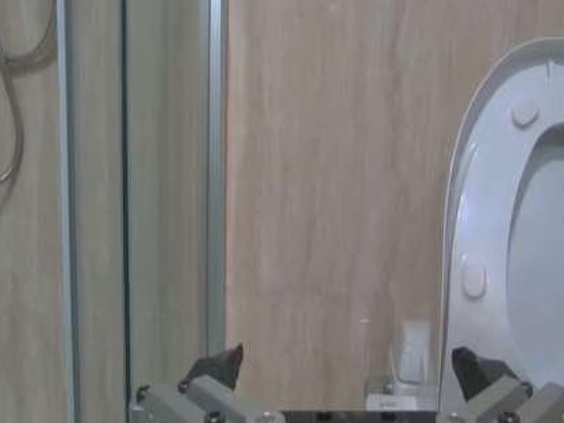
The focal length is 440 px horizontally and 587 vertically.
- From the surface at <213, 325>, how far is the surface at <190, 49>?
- around 44.1 cm
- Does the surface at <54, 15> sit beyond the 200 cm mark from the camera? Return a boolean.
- false
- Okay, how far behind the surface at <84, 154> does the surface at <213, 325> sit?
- around 38.0 cm
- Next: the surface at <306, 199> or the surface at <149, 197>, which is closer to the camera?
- the surface at <149, 197>
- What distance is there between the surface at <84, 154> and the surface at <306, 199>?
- around 47.7 cm
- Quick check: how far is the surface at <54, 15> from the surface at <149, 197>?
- around 47.9 cm
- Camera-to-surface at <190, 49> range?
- around 89.6 cm
